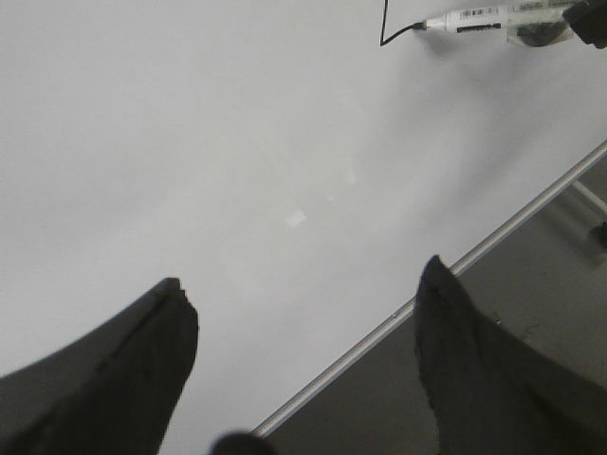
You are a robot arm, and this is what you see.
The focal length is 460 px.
**how far away is the spot at (344, 244) from the camera in this shot
In inches, please. Answer in a sentence.**
Looking through the camera, the spot at (344, 244) is about 15.1 inches away.

**Estimate, in the real 3D scene, the distance from the spot at (344, 244) to the spot at (195, 137). In inches, please. Answer in a sentence.**
The distance separating the spot at (344, 244) and the spot at (195, 137) is roughly 6.2 inches.

**Okay, the spot at (64, 235) versus the spot at (457, 150): which one's closer to the camera? Answer in a sentence.**
Between the spot at (64, 235) and the spot at (457, 150), the one closer to the camera is the spot at (64, 235).

**Q: distance between the spot at (509, 400) and the spot at (64, 235) (inches)? Answer in a sentence.**
The actual distance between the spot at (509, 400) and the spot at (64, 235) is close to 10.5 inches.

**Please compare the spot at (509, 400) and the spot at (195, 137) and say which is nearer to the camera. Answer in a sentence.**
In this photo, of the spot at (509, 400) and the spot at (195, 137), the one closer to the camera is the spot at (509, 400).

**farther from camera: the spot at (351, 83) or the spot at (290, 350)? Answer in a sentence.**
Comparing the spot at (351, 83) with the spot at (290, 350), the object at greater depth is the spot at (290, 350).

